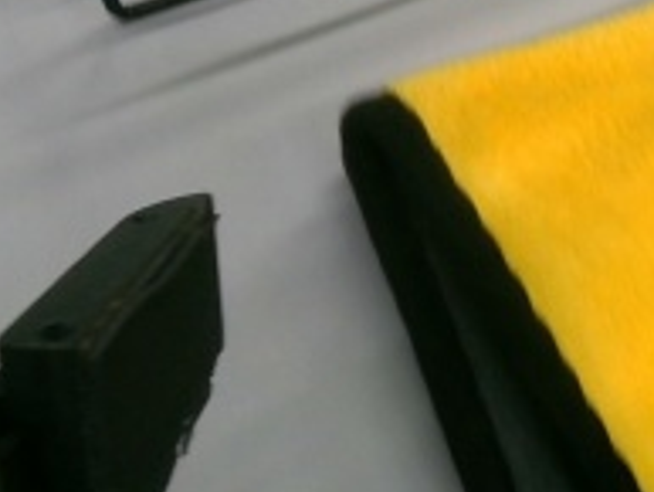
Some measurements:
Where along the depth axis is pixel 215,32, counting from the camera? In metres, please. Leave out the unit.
0.202
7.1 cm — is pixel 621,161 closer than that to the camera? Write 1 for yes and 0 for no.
0
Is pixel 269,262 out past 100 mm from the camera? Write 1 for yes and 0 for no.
1
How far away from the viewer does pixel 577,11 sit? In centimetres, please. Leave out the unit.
20.8
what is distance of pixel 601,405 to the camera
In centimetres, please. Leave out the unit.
15.3
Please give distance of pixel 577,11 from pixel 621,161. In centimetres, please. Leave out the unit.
5.9
